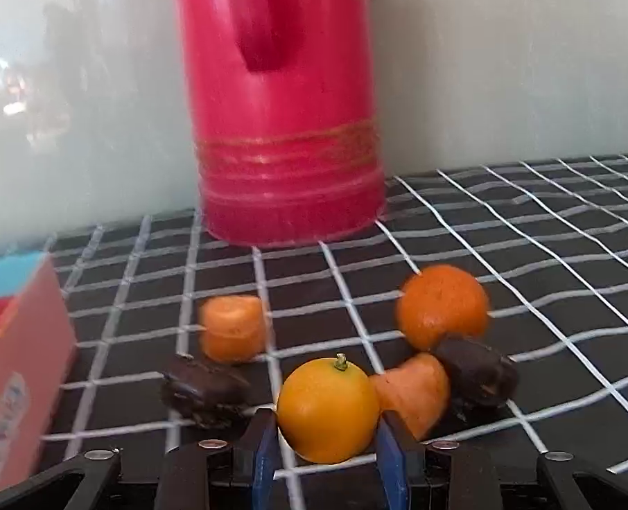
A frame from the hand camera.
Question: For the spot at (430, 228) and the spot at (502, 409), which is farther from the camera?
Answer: Of the spot at (430, 228) and the spot at (502, 409), the one with the larger depth is the spot at (430, 228).

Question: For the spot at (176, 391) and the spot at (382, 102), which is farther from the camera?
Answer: Of the spot at (176, 391) and the spot at (382, 102), the one with the larger depth is the spot at (382, 102).

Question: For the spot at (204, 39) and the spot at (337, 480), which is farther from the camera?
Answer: Of the spot at (204, 39) and the spot at (337, 480), the one with the larger depth is the spot at (204, 39).

